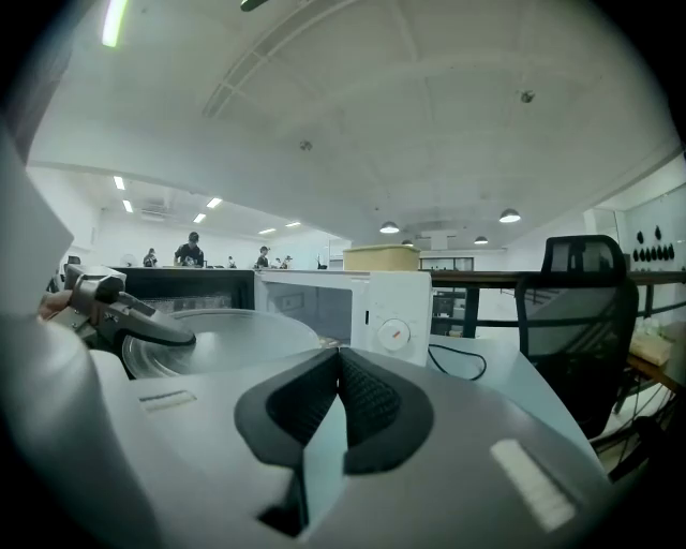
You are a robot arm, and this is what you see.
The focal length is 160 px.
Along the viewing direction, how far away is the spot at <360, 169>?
10.4 feet

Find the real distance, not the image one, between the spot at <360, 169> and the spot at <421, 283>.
12.0 feet

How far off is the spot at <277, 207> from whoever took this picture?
11.0 feet

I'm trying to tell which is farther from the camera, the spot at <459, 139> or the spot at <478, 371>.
the spot at <459, 139>

